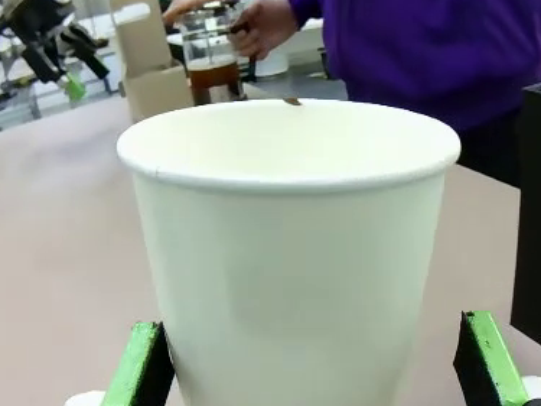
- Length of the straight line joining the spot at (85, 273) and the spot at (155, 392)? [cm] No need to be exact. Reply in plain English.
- Straight-line distance, the spot at (85, 273) to the spot at (155, 392): 33 cm.
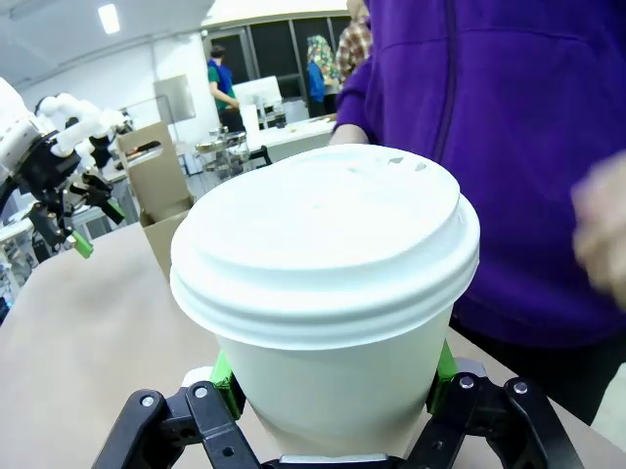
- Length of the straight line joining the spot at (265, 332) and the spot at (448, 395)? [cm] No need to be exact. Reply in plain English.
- Straight-line distance, the spot at (265, 332) to the spot at (448, 395): 6 cm.
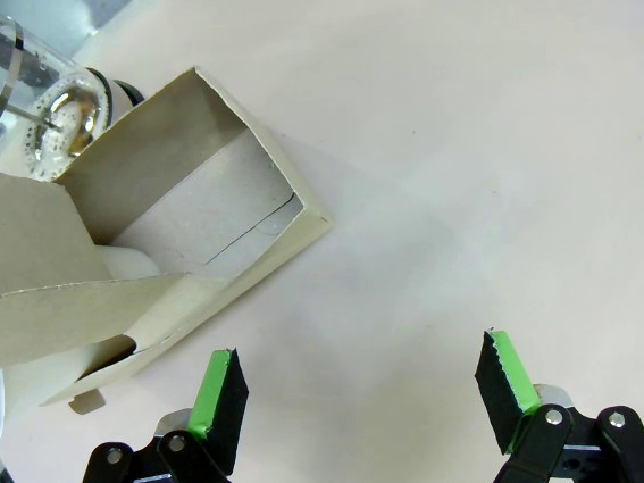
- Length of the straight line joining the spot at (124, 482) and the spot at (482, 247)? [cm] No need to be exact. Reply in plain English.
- Straight-line distance, the spot at (124, 482) to the spot at (482, 247): 21 cm.
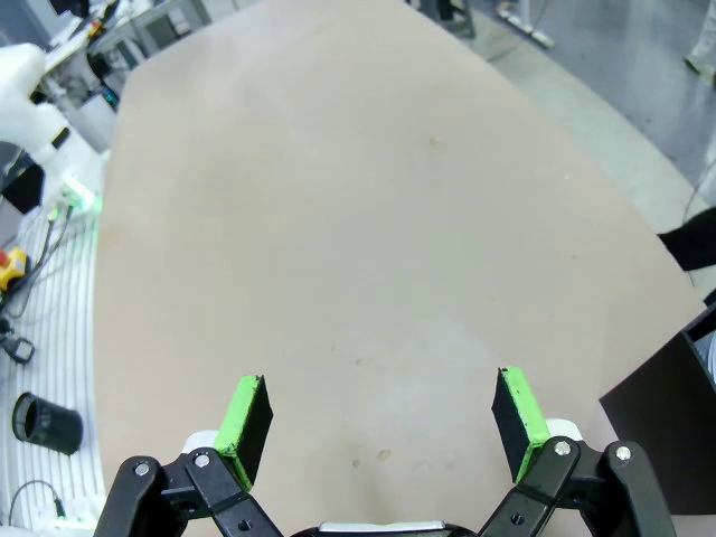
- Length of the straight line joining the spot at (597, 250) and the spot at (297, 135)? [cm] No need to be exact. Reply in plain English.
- Straight-line distance, the spot at (597, 250) to the spot at (297, 135): 38 cm.
